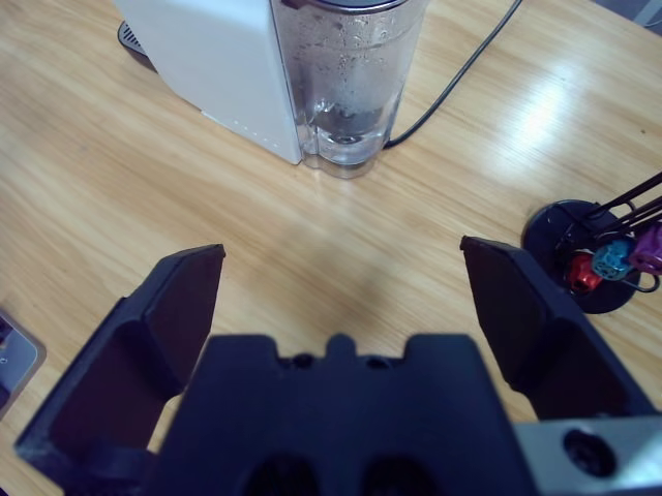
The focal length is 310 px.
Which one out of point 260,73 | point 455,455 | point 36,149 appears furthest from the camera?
point 36,149

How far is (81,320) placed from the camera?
0.273m

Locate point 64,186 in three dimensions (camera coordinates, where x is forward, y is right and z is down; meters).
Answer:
(0.309, -0.282, -0.078)

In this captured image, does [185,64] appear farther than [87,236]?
No

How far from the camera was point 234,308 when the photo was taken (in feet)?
0.912

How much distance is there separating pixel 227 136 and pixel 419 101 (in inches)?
8.40

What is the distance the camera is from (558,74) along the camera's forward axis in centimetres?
35.2

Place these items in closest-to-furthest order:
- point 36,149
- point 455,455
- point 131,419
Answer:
1. point 455,455
2. point 131,419
3. point 36,149

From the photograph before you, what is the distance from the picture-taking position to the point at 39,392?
0.256m

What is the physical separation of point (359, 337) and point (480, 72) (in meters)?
0.330

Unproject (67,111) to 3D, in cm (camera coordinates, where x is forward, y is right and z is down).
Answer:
(33.5, -30.4, -17.0)

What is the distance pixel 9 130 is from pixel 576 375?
0.528 meters

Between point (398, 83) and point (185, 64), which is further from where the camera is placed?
point (185, 64)

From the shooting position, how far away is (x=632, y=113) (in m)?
0.339

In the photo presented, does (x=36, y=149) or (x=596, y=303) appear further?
(x=36, y=149)

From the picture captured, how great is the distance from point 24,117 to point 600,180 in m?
0.635

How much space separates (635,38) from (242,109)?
1.647 ft

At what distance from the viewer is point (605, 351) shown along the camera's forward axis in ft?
0.215

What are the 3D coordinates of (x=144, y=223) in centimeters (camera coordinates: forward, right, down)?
(29.9, -19.1, -3.8)

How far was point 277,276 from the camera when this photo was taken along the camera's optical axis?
0.939 feet

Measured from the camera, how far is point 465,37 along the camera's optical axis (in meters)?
0.366

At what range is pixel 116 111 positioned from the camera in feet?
1.098

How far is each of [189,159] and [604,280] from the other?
41.8 cm
